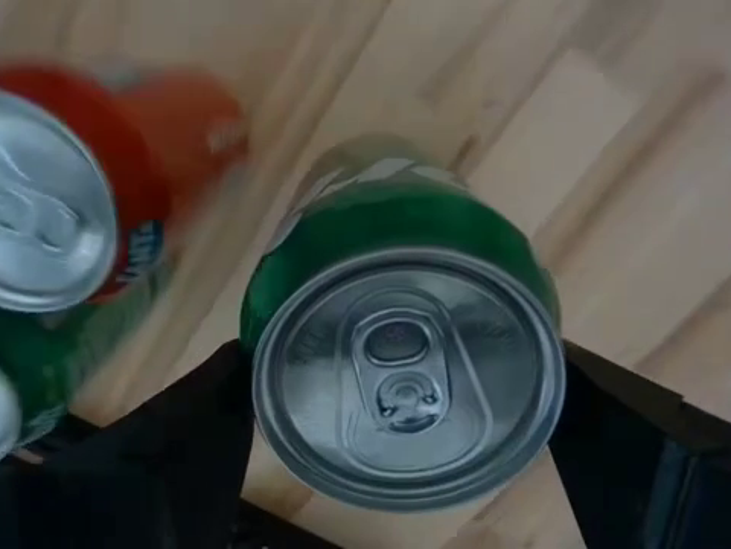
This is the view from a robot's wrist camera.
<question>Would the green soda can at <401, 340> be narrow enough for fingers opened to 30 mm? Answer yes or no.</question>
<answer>no</answer>
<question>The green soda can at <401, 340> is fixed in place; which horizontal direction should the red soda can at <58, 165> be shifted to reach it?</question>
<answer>right</answer>
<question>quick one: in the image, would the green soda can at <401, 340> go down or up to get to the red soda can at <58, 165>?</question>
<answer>up</answer>
